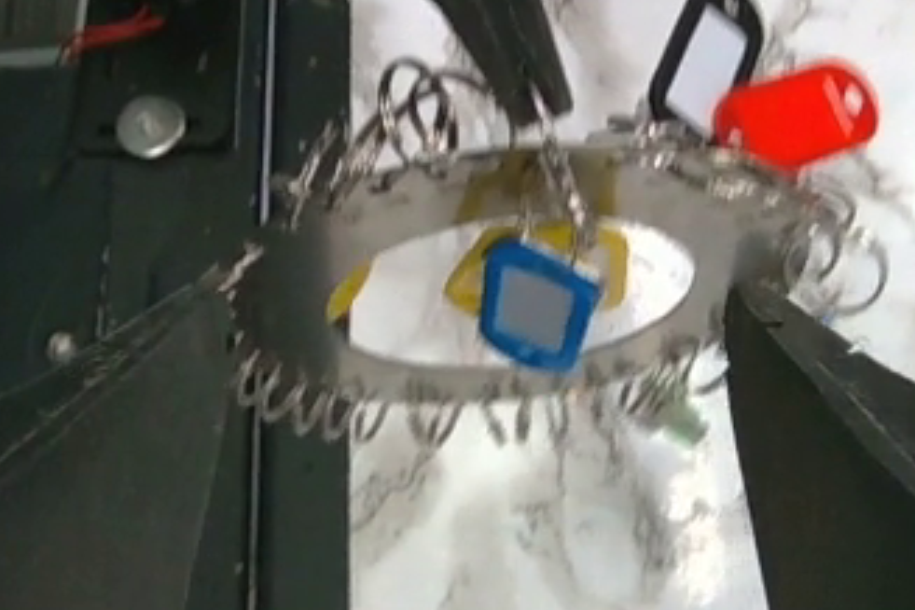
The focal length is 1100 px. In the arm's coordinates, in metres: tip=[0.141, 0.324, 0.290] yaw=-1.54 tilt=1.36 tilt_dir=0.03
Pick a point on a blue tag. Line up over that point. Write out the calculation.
Blue tag: at (538, 306)
Spot straight below the gripper: (502, 584)
Gap right in the picture ≈ 0.011 m
Gap up in the picture ≈ 0.024 m
Picture right, in the arm's axes = (cos(yaw), sin(yaw)) = (cos(-1.54), sin(-1.54)) = (0.031, -1.000)
Picture up, in the arm's axes = (-sin(yaw), cos(yaw)) = (1.000, 0.031)
Move = gap right × picture right + gap up × picture up = 0.011 × (0.031, -1.000) + 0.024 × (1.000, 0.031) = (0.024, -0.010) m
Goal = tip + move = (0.141, 0.324) + (0.024, -0.010) = (0.165, 0.314) m
Length of the move = √(0.024² + (-0.010)²) = 0.026 m
Already lined up (within 0.02 m)? 0.026 ≥ 0.02, so no
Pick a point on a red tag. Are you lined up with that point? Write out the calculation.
Red tag: at (793, 118)
Spot straight below the gripper: (502, 584)
Gap right in the picture ≈ 0.068 m
Gap up in the picture ≈ 0.071 m
Picture right, in the arm's axes = (cos(yaw), sin(yaw)) = (cos(-1.54), sin(-1.54)) = (0.031, -1.000)
Picture up, in the arm's axes = (-sin(yaw), cos(yaw)) = (1.000, 0.031)
Move = gap right × picture right + gap up × picture up = 0.068 × (0.031, -1.000) + 0.071 × (1.000, 0.031) = (0.073, -0.066) m
Goal = tip + move = (0.141, 0.324) + (0.073, -0.066) = (0.214, 0.258) m
Length of the move = √(0.073² + (-0.066)²) = 0.098 m
Lined up (within 0.02 m)? 0.098 ≥ 0.02, so no
